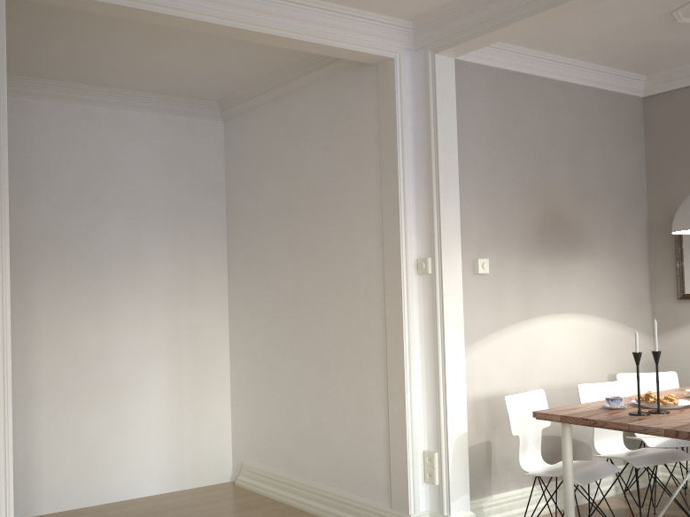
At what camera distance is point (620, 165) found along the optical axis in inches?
213

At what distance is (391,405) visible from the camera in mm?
4267

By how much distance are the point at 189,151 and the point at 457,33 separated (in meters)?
2.37

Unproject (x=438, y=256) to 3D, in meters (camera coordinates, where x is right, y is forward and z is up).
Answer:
(0.50, 4.19, 0.01)

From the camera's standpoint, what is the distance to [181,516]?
4.82 metres

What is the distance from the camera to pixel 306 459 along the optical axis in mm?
4945

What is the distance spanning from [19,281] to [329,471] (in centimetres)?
229

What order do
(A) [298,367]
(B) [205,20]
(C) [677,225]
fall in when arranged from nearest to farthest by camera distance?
(B) [205,20]
(C) [677,225]
(A) [298,367]

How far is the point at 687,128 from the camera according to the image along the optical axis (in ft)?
17.6

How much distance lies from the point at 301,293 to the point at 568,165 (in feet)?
6.19

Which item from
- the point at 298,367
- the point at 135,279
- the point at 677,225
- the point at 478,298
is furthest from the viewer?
the point at 135,279

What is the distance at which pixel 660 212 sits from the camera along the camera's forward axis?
5.51 meters

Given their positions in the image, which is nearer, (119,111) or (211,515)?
(211,515)

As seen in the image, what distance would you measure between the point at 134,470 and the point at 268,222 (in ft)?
6.32

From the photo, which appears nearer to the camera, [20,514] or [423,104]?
[423,104]

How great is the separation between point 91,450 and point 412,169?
2.82m

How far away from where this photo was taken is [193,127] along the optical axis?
18.7 feet

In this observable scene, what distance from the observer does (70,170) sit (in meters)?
5.14

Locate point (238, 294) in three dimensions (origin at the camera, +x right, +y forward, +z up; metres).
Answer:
(-0.77, 5.66, -0.26)

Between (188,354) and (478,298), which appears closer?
(478,298)

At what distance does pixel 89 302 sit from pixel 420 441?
2.41 metres

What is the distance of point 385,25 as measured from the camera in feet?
13.6

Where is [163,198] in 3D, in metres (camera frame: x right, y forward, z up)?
(-1.29, 5.53, 0.42)
